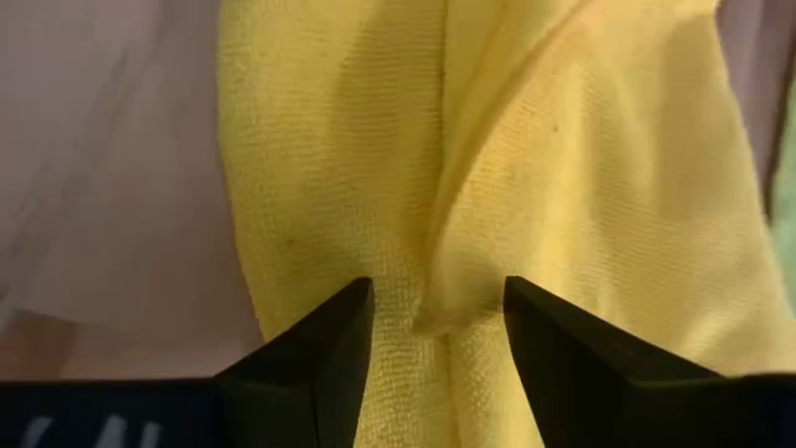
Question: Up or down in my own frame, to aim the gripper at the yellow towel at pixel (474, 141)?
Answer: up

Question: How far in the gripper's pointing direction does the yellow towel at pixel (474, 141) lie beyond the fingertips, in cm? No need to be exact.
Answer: 2

